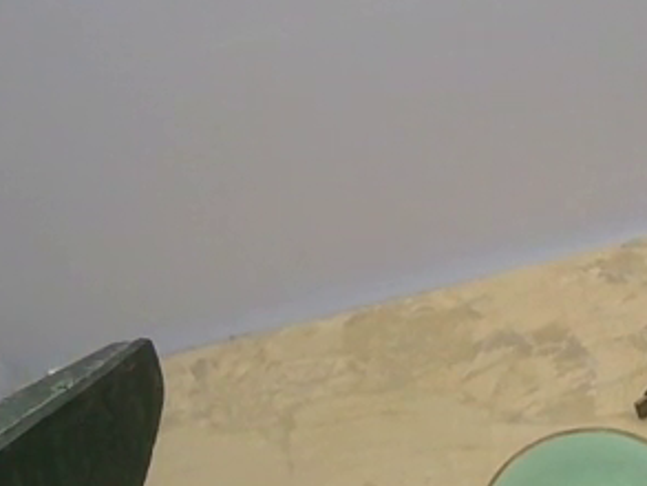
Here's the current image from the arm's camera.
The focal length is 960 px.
- estimated depth of the spot at column 244, row 358: 0.79 m
- the spot at column 619, row 217 depth (from camera): 0.76 m
- the spot at column 365, row 405 depth estimate: 0.70 m
- the spot at column 164, row 120 depth (from camera): 0.72 m
- estimated 3D distance, the spot at column 577, row 65 to the spot at column 365, row 405: 0.30 m
- the spot at column 173, row 67 camera distance: 0.70 m
- the spot at column 577, row 65 depth value: 0.69 m
